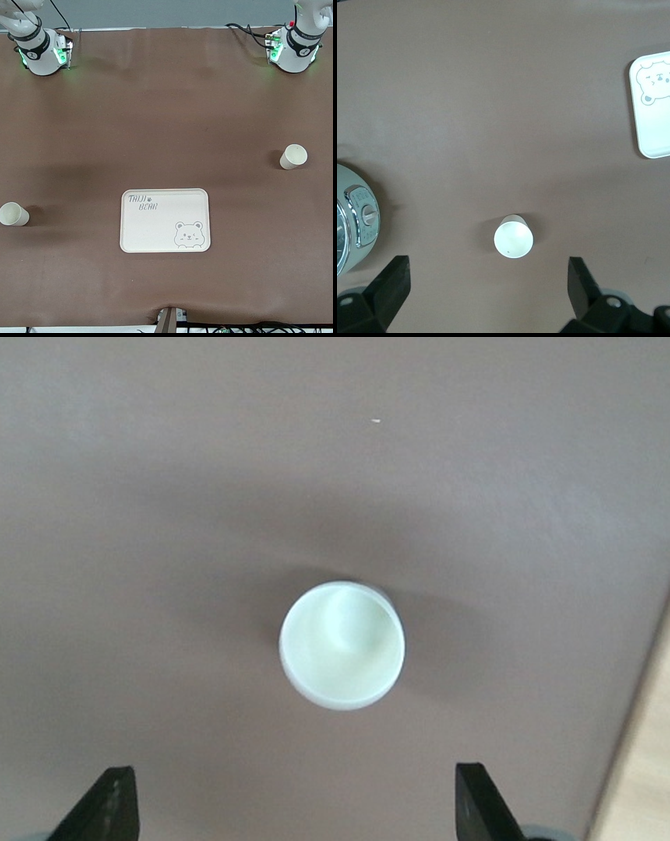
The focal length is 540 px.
In this picture, how far from the camera is the spot at pixel (336, 605) in centimetres? Just the number.

36.6

Camera distance of the spot at pixel (356, 702) in centimetres? Just the number.

32.8

closest to cam between the spot at pixel (189, 718) and the spot at pixel (459, 400)?

spot at pixel (459, 400)

Please tell me the depth of the spot at pixel (471, 725) as seen from the camera. Give it in centimetres. Just the number.

39.8

Is the spot at pixel (274, 833) set back farther from the camera than the spot at pixel (417, 439)?

Yes

